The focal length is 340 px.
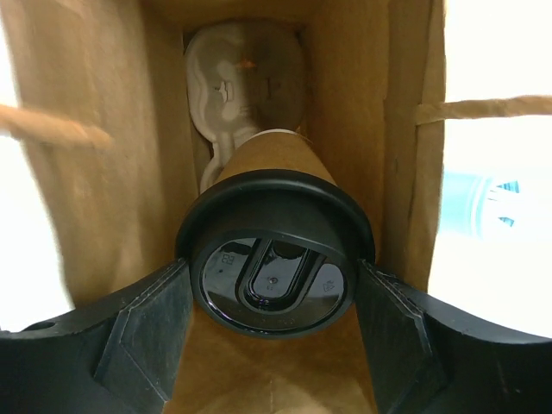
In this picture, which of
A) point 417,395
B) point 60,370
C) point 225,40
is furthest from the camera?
point 225,40

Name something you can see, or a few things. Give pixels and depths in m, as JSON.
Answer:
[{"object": "takeout coffee", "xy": [272, 272], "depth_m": 0.136}]

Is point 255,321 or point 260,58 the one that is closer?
point 255,321

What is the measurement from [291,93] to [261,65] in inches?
1.21

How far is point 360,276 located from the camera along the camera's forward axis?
0.423 feet

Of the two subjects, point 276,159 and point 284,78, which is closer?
point 276,159

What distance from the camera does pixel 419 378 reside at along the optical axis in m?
0.08

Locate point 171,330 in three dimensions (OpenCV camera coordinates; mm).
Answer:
(-34, 41, 111)

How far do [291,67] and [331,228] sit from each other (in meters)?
0.17

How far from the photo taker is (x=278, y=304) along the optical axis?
0.14m

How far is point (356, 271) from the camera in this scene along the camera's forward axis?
131 millimetres

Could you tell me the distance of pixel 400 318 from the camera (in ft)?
0.29

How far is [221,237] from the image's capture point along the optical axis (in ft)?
0.41

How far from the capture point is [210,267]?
0.440 feet

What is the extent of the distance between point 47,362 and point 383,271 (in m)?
0.10

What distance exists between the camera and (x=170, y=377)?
0.11m

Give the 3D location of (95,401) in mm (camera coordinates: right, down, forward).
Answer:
(-35, 38, 66)

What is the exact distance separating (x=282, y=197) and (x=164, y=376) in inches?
2.87
